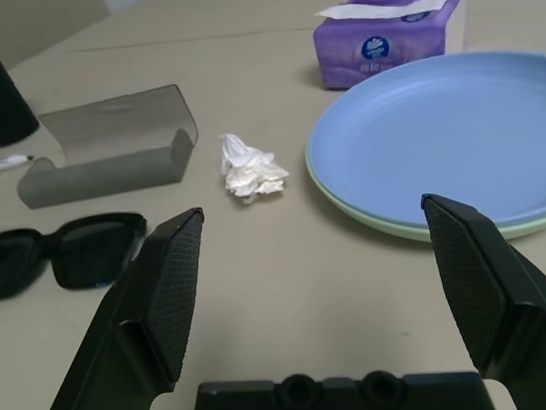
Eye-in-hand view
Query: Please determine how far apart the spot at (136, 217) and the green plate at (409, 230) are. [centimeters] No need to be exact.
Result: 19
Query: Compared with the green plate at (409, 230), is the spot at (136, 217) closer to the camera? (Y/N)
Result: N
Query: How much depth separates the spot at (388, 181) from the spot at (217, 17) in centimeters? No need to be exact.
Result: 37
Query: I'm wondering how far the spot at (388, 181) is from the spot at (217, 17). [centimeters] No need to be exact.
Result: 50
Query: Is the spot at (107, 118) more in the foreground than the spot at (396, 93)? (Y/N)
Result: N
Query: depth check: the spot at (461, 268) vs the spot at (389, 265), which is farther
Result: spot at (389, 265)
